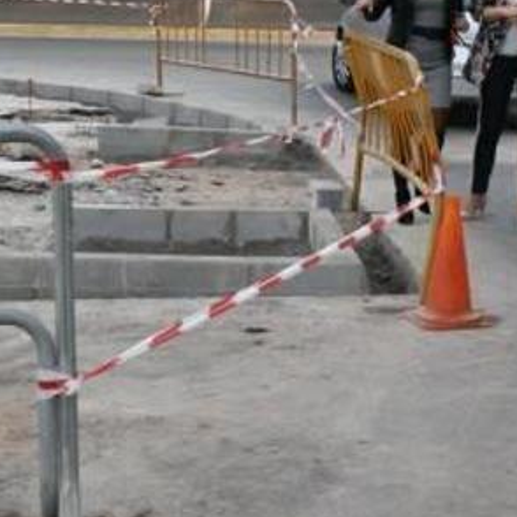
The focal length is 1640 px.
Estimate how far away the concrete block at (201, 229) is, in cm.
954.7
